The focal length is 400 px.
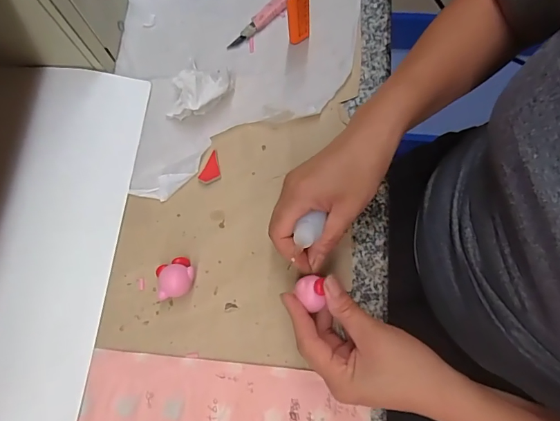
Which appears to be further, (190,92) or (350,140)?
(190,92)

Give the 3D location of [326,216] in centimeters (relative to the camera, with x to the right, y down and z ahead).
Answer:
(3.8, 0.5, 33.0)

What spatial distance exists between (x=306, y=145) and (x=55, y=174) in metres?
0.262

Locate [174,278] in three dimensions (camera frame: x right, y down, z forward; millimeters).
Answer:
(-94, 61, 361)

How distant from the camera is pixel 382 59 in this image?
1.425 feet

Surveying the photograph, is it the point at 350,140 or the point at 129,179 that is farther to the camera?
the point at 129,179

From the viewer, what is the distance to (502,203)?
0.306m

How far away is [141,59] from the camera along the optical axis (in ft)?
1.478

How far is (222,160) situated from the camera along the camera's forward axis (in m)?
0.410

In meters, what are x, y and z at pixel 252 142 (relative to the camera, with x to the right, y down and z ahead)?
(-0.028, -0.070, 0.416)

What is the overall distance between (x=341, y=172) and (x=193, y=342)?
0.200 metres

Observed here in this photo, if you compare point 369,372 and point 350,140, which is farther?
point 350,140

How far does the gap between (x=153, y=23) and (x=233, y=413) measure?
1.382ft

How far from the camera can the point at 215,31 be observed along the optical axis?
455 millimetres

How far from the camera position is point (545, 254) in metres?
0.256

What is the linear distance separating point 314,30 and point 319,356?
34.1 centimetres

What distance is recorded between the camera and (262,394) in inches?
13.55

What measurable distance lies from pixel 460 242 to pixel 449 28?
0.194 meters

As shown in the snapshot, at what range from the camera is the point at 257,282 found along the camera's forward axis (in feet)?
1.220

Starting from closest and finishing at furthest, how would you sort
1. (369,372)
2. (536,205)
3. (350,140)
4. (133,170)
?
1. (536,205)
2. (369,372)
3. (350,140)
4. (133,170)

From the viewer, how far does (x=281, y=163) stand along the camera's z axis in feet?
1.338

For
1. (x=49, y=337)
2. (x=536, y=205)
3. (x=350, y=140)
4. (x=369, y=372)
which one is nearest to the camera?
(x=536, y=205)

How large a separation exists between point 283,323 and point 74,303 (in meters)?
0.197
